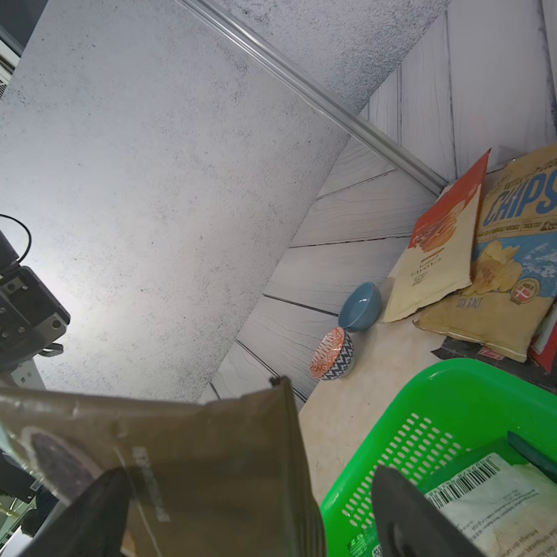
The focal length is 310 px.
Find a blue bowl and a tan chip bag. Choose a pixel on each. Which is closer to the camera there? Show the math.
Blue bowl: pixel (360, 312), depth ≈ 68.3 cm
Tan chip bag: pixel (434, 269), depth ≈ 48.9 cm
Compare the depths: 48.9 < 68.3
Closer to the camera: tan chip bag
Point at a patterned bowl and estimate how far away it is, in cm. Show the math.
Location: (332, 356)
Edges: (326, 380), (340, 327)
Size in pixels = √((340 - 326)² + (380 - 327)²) = 55 px
Physical size ≈ 10.6 cm
Depth = focal length × physical size / size in pixels = 310 × 10.6 / 55 = 59.7 cm
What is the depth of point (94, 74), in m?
0.653
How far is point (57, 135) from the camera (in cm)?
66.6
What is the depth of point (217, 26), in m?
0.657
